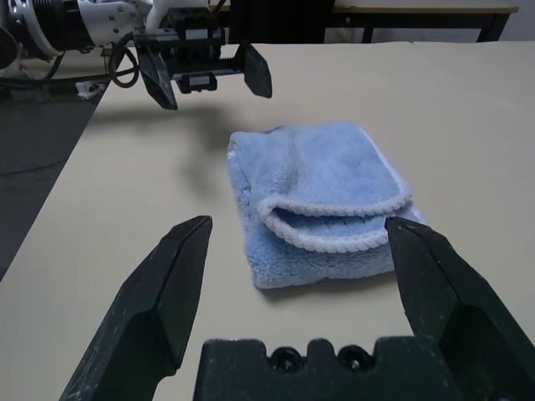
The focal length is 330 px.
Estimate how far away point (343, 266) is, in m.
0.190
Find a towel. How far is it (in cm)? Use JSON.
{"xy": [309, 167], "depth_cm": 24.8}
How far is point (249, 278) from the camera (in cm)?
21.0
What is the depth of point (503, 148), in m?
0.371
